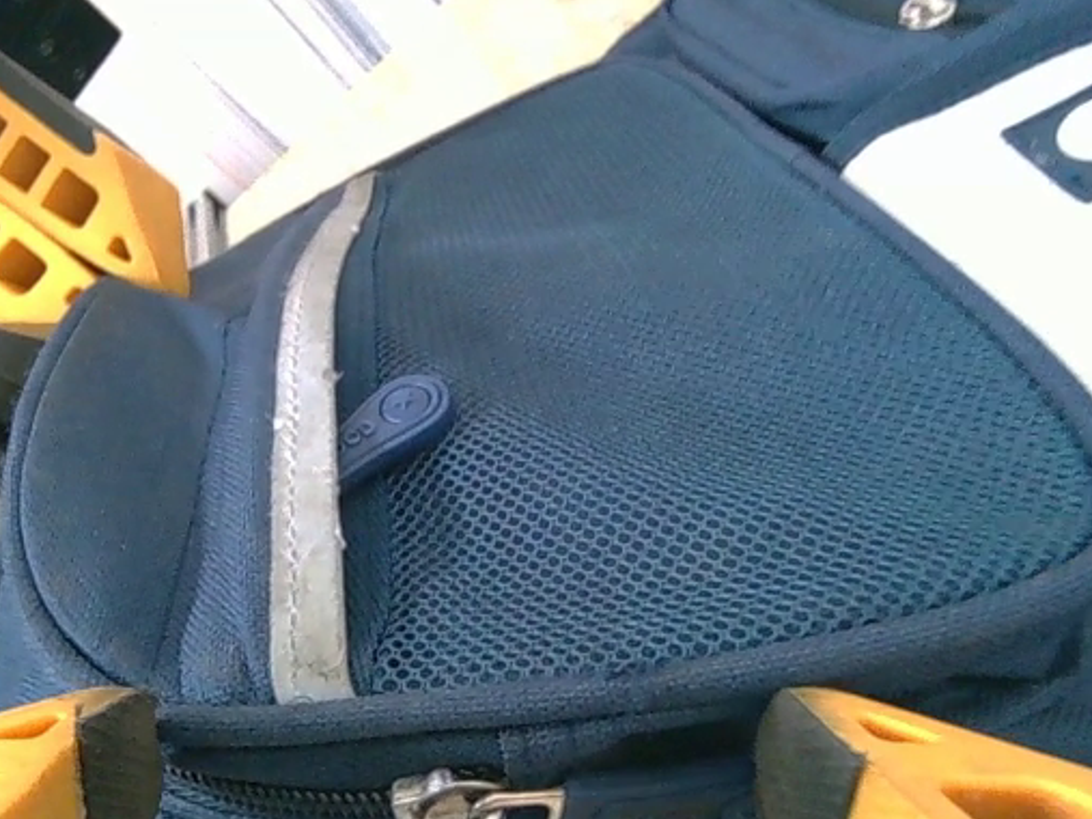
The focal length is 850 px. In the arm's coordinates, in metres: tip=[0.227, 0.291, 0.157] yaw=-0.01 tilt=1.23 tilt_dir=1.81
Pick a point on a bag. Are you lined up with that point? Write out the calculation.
Bag: pixel (591, 432)
Going straight down, the gripper lands at: (455, 727)
Error right in the image ≈ 0.015 m
Error up in the image ≈ 0.044 m
Image right, in the arm's axes = (cos(yaw), sin(yaw)) = (cos(-0.01), sin(-0.01)) = (1.000, -0.010)
Image up, in the arm's axes = (-sin(yaw), cos(yaw)) = (0.010, 1.000)
Move = error right · image right + error up · image up = 0.015 · (1.000, -0.010) + 0.044 · (0.010, 1.000) = (0.015, 0.044) m
Goal = tip + move = (0.227, 0.291) + (0.015, 0.044) = (0.242, 0.335) m
Length of the move = √(0.015² + 0.044²) = 0.046 m
Lined up (within 0.02 m)? 0.046 ≥ 0.02, so no
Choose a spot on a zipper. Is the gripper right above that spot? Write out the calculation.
Zipper: pixel (931, 7)
Going straight down, the gripper lands at: (455, 727)
Error right in the image ≈ 0.092 m
Error up in the image ≈ 0.169 m
Image right, in the arm's axes = (cos(yaw), sin(yaw)) = (cos(-0.01), sin(-0.01)) = (1.000, -0.010)
Image up, in the arm's axes = (-sin(yaw), cos(yaw)) = (0.010, 1.000)
Move = error right · image right + error up · image up = 0.092 · (1.000, -0.010) + 0.169 · (0.010, 1.000) = (0.094, 0.168) m
Goal = tip + move = (0.227, 0.291) + (0.094, 0.168) = (0.321, 0.459) m
Length of the move = √(0.094² + 0.168²) = 0.193 m
Lined up (within 0.02 m)? 0.193 ≥ 0.02, so no
